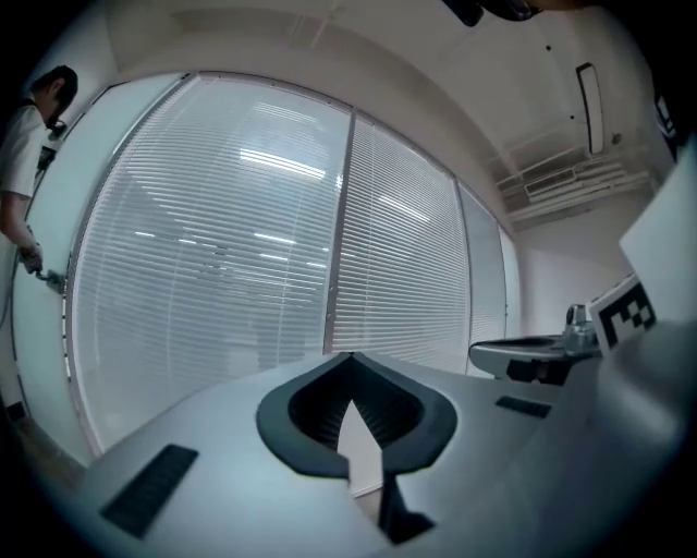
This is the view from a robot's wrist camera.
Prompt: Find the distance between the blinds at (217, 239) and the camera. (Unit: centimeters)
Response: 47

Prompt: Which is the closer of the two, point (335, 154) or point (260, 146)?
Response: point (260, 146)

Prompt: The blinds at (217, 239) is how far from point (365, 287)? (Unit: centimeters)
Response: 60

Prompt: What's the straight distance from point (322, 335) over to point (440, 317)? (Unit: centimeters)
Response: 73

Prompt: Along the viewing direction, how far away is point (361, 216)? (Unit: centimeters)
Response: 74

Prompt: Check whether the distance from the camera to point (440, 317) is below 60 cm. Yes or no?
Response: No.

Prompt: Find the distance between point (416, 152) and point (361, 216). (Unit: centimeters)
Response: 98

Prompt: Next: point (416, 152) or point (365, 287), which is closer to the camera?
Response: point (365, 287)

